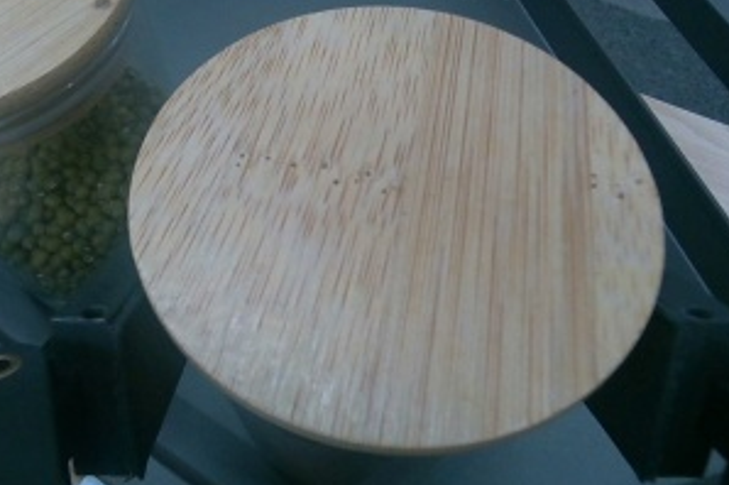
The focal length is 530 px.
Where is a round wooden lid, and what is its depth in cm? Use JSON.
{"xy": [397, 209], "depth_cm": 5.9}
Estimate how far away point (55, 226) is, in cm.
11.5
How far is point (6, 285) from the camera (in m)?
0.155
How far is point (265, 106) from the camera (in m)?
0.066
